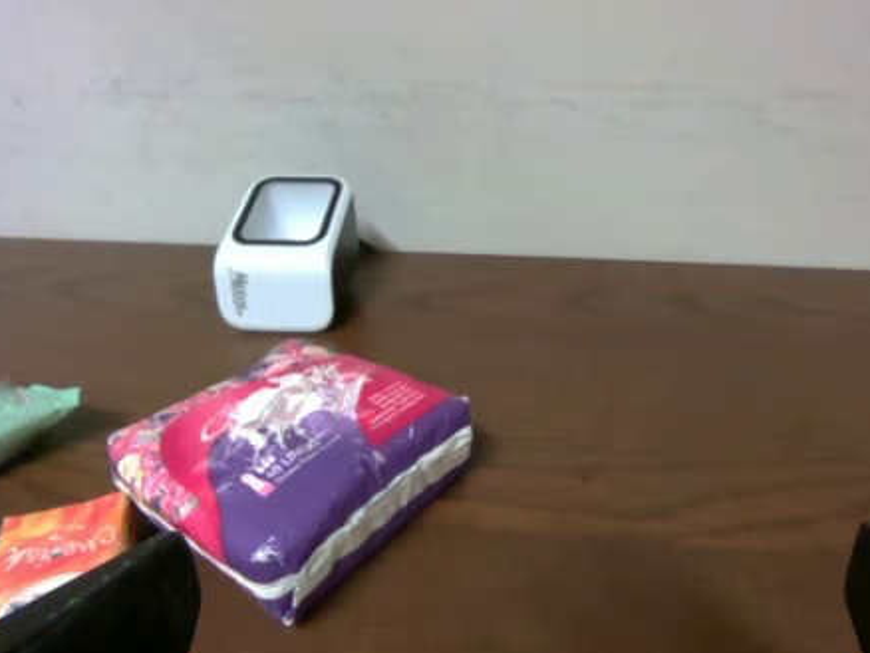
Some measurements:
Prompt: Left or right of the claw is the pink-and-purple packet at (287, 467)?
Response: Left.

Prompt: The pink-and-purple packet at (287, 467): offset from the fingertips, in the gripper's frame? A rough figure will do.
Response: Left by 10cm, down by 8cm, forward by 15cm.

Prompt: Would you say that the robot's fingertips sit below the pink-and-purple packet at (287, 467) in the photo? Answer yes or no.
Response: Yes.

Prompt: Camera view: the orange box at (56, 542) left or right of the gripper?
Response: Left.

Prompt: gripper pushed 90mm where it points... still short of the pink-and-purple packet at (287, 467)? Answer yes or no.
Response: Yes.

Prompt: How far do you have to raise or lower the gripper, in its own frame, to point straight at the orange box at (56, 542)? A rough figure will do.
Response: Down by 11cm.

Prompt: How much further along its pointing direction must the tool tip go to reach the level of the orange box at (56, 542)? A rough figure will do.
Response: Roughly 14cm.

